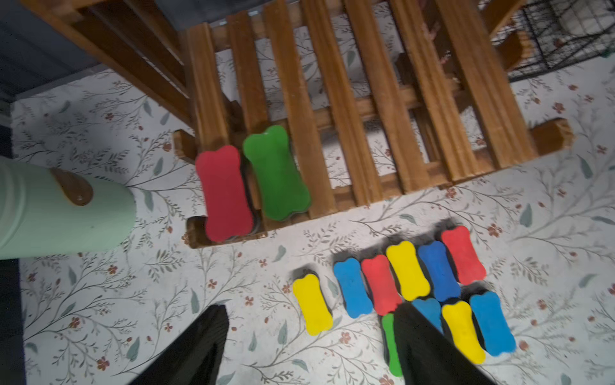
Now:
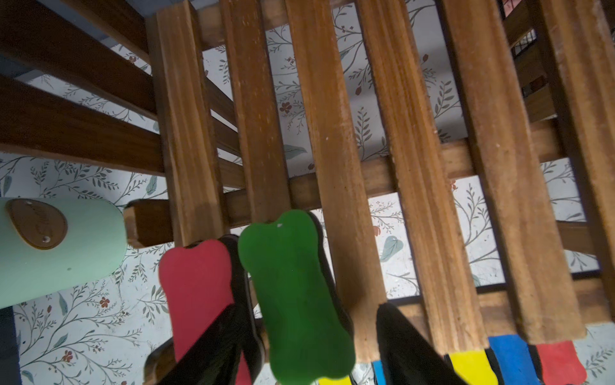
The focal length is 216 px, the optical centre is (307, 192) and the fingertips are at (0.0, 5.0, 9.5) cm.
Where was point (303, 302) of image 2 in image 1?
[280, 171]
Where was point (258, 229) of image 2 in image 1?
[254, 136]
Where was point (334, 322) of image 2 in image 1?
[298, 179]
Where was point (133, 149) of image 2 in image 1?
[170, 108]
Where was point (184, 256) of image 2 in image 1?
[211, 155]
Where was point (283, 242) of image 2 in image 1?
[269, 141]
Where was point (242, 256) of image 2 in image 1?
[245, 151]
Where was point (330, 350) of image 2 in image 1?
[296, 194]
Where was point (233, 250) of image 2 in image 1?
[240, 149]
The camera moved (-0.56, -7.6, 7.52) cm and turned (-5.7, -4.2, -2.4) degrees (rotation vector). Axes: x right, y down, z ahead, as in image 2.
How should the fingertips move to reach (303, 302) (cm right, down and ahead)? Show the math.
In image 1: (280, 171)
Lens distortion: small
Corrected for the turn = (280, 171) rotated by (5.7, 4.2, 2.4) degrees = (297, 148)
Disparity in y = 148 - 302 = -154 px
Pixels from centre = 148 - 192 = -44 px
Depth = (focal length * move down - pixels from centre * move ahead) / disparity = (216 * (-7.6) - (-44) * 7.52) / (-154) = (-1641.6 - (-330.88)) / (-154) = -1310.72 / (-154) = 8.5 cm
Right of the camera ≈ -0.1 cm
Down from the camera ≈ 4.0 cm
From the fingertips = (right, down, depth) - fingertips = (-0.1, 4.0, 8.5) - (0.0, 5.0, 9.5) = (-0.1, -1.0, -1.0) cm
Between the fingers? maybe
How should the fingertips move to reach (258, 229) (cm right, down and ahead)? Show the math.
In image 1: (254, 136)
Lens distortion: small
Corrected for the turn = (254, 136) rotated by (5.7, 4.2, 2.4) degrees = (272, 112)
Disparity in y = 112 - 229 = -117 px
Pixels from centre = 112 - 192 = -80 px
Depth = (focal length * move down - pixels from centre * move ahead) / disparity = (216 * (-7.6) - (-80) * 7.52) / (-117) = (-1641.6 - (-601.6)) / (-117) = -1040 / (-117) = 8.9 cm
Right of the camera = (x - centre x) * depth / focal length = (258 - 307) * 8.9 / 216 = -2.0 cm
Down from the camera = (y - centre y) * depth / focal length = (229 - 192) * 8.9 / 216 = 1.5 cm
From the fingertips = (right, down, depth) - fingertips = (-2.0, 1.5, 8.9) - (0.0, 5.0, 9.5) = (-2.0, -3.5, -0.6) cm
Between the fingers? no
